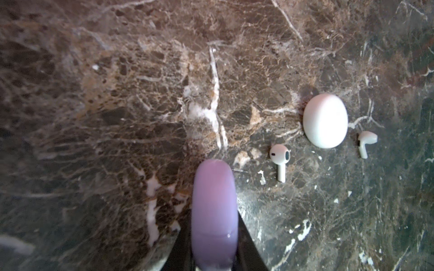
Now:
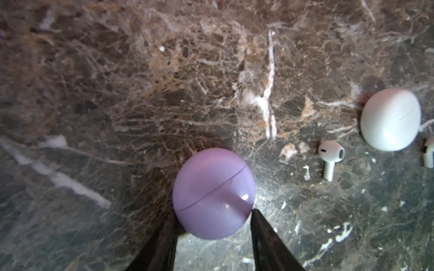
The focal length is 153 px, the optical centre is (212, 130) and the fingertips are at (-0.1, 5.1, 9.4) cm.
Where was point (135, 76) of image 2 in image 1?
[64, 97]
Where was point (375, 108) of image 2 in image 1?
[312, 111]
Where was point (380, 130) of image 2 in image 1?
[318, 130]
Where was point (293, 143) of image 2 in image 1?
[245, 151]
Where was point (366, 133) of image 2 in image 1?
[309, 134]
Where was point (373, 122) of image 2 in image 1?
[313, 123]
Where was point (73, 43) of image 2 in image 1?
out of view
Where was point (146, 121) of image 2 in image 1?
[79, 144]
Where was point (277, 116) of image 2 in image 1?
[226, 126]
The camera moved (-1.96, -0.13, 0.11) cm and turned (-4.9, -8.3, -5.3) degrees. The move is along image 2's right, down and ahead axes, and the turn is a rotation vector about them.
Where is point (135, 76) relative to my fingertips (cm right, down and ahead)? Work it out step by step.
In image 1: (64, 97)
Lens distortion: small
Without the rotation = (64, 97) rotated by (4.9, 8.3, 5.3) degrees = (103, 76)
Parallax in x = 103 - 135 = -32 px
Pixels from centre = 103 - 212 = -109 px
Depth = (focal length · move right - pixels from centre · move ahead) / parallax = (153 · (-1.96) - (-109) · 0.11) / (-32) = (-299.88 - (-11.99)) / (-32) = -287.89 / (-32) = 9.0 cm
Right of the camera ≈ -4.5 cm
Down from the camera ≈ -3.0 cm
From the fingertips = (right, down, depth) - fingertips = (-4.5, -3.0, 9.0) - (-0.1, 5.1, 9.4) = (-4.4, -8.1, -0.4) cm
Would the fingertips close on that exact spot? no
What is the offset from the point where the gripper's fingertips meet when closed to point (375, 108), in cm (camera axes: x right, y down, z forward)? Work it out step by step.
In image 1: (312, 111)
Lens distortion: small
Without the rotation = (312, 111) rotated by (4.9, 8.3, 5.3) degrees = (351, 106)
Parallax in x = 351 - 375 = -24 px
Pixels from centre = 351 - 212 = 139 px
Depth = (focal length · move right - pixels from centre · move ahead) / parallax = (153 · (-1.96) - 139 · 0.11) / (-24) = (-299.88 - 15.29) / (-24) = -315.17 / (-24) = 13.1 cm
Right of the camera ≈ 14.1 cm
Down from the camera ≈ -1.8 cm
From the fingertips = (right, down, depth) - fingertips = (14.1, -1.8, 13.1) - (-0.1, 5.1, 9.4) = (14.2, -6.9, 3.7) cm
Would the fingertips close on that exact spot? no
